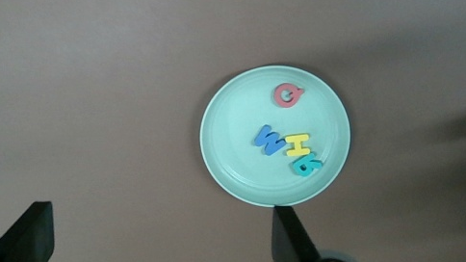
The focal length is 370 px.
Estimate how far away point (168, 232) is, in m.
0.574
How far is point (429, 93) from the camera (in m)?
0.497
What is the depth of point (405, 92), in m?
0.500
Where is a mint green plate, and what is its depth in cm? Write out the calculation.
Location: (276, 179)
Opposite edges: (200, 136), (349, 136)
Span in the image = 349 - 200 = 149 px
Real span ≈ 19.8 cm
Depth = focal length · real span / span in the image = 370 · 19.8 / 149 = 49.2 cm
